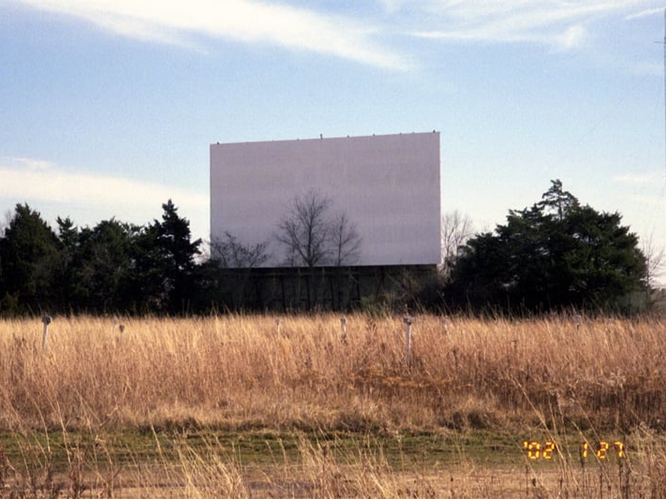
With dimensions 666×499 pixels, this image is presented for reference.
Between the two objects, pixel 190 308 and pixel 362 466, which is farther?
pixel 190 308

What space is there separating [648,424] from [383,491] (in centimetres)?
561

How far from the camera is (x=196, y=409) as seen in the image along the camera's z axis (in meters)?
11.4

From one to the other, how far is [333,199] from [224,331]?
26.6m

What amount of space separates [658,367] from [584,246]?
2064 cm

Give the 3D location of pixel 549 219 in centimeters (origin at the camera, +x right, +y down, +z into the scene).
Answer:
(825, -114, 3418)

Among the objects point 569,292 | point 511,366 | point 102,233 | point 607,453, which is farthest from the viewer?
point 102,233

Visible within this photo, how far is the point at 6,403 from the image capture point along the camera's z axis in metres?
10.8

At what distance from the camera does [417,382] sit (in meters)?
12.3

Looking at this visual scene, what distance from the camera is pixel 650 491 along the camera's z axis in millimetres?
5409

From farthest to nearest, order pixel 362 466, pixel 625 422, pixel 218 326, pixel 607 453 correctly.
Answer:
pixel 218 326 → pixel 625 422 → pixel 607 453 → pixel 362 466

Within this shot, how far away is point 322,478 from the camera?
526 cm

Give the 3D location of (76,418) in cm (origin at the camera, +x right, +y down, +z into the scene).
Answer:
(-314, 208, 1088)

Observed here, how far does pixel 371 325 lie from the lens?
1544cm

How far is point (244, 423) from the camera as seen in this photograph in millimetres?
10632

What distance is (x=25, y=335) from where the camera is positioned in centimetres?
1611

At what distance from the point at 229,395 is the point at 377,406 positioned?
2.22m

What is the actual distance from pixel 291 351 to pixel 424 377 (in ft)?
8.12

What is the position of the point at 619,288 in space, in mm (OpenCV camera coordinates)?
(10218, 1403, 32010)

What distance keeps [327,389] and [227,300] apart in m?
24.6

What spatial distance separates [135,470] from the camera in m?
7.23

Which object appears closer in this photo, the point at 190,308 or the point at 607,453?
the point at 607,453

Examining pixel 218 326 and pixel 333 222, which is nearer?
pixel 218 326
